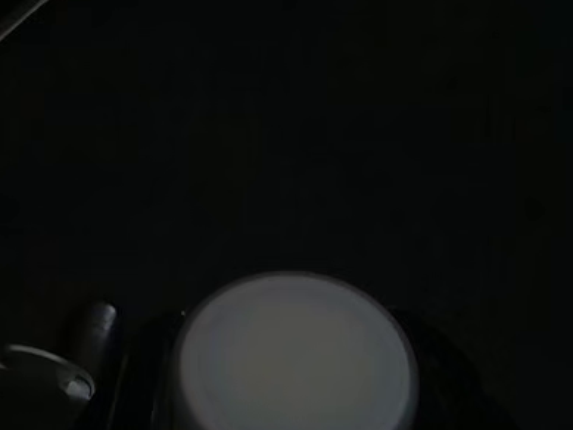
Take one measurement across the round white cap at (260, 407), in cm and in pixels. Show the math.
Actual span ≈ 3.1 cm
Edges: (174, 407), (416, 407)
Apparent span = 416 − 174 = 242 px
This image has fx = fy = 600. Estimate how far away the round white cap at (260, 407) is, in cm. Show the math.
Depth = focal length × actual span / apparent span = 600 × 3.1 / 242 = 7.7 cm
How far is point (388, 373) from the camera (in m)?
0.079
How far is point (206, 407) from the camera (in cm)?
7.6
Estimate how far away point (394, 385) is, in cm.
7.7
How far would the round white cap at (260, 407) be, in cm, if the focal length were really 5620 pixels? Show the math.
Depth = focal length × actual span / apparent span = 5620 × 3.1 / 242 = 72.0 cm
